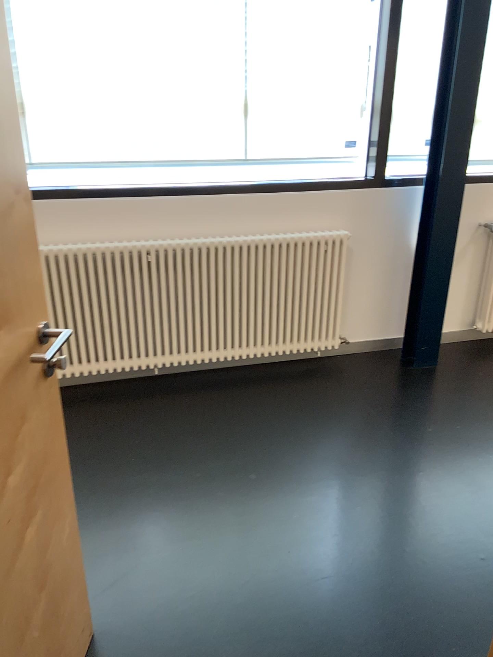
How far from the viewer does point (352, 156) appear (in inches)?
126

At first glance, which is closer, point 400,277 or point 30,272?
point 30,272

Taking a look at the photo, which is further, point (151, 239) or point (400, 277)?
point (400, 277)

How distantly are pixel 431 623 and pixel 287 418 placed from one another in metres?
1.27

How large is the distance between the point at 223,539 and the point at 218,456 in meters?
0.52

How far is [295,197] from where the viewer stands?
3.11m

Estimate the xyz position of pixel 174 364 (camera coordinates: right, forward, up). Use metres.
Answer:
(-0.42, 3.23, -0.25)

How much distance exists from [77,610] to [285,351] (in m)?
2.05

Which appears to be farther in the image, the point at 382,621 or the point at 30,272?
the point at 382,621

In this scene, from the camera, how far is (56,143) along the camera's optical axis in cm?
285

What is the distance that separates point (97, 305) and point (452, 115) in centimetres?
214

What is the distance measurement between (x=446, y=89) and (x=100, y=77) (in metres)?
1.79

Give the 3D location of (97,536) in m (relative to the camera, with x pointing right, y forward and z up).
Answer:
(-0.56, 2.07, -0.81)

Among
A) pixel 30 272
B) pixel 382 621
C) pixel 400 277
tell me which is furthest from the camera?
pixel 400 277

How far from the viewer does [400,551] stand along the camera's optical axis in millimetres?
2012

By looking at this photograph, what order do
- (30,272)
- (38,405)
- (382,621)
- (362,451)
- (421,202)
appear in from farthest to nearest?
(421,202), (362,451), (382,621), (38,405), (30,272)

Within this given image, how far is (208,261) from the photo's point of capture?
9.97ft

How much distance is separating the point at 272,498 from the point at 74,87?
87.5 inches

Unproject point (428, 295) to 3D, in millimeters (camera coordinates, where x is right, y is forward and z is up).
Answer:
(1086, 3244, 155)

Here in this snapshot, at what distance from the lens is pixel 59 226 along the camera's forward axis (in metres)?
2.86

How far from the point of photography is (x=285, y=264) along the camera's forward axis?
3148 mm

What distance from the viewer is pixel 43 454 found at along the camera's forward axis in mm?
1316

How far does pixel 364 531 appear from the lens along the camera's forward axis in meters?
2.11
